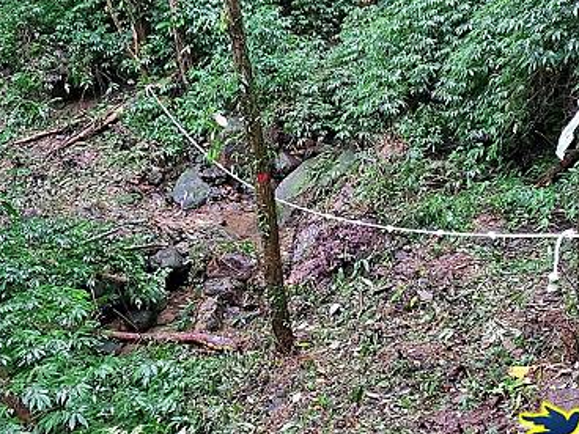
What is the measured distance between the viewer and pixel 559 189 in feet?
17.2

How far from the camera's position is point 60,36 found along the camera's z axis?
36.0 ft

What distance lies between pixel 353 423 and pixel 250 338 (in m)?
1.77

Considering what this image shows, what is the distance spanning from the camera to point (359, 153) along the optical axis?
7343 millimetres

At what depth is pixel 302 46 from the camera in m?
9.52

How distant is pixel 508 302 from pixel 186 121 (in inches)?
254

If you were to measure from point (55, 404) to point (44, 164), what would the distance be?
6.01 m

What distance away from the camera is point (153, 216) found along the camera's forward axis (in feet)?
27.5

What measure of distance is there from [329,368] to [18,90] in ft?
27.9

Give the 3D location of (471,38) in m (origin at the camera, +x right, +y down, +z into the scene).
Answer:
(1.84, -1.81, 6.43)

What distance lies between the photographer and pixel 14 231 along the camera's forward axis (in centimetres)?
647

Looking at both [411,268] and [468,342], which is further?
[411,268]

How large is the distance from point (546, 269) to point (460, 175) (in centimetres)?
192

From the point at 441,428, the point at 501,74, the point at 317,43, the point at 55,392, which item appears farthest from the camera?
the point at 317,43

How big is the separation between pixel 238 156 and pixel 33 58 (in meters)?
4.49

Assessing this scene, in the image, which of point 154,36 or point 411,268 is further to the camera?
point 154,36

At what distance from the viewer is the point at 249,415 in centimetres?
436

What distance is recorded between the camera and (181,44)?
33.0ft

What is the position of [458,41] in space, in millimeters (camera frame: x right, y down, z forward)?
(1802, -1872, 6769)

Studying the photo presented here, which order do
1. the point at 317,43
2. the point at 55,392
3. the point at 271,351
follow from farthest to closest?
the point at 317,43
the point at 271,351
the point at 55,392

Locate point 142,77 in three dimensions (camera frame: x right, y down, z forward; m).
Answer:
(-2.29, -2.18, 10.43)

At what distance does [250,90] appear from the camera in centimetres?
427

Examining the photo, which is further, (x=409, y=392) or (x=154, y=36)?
(x=154, y=36)
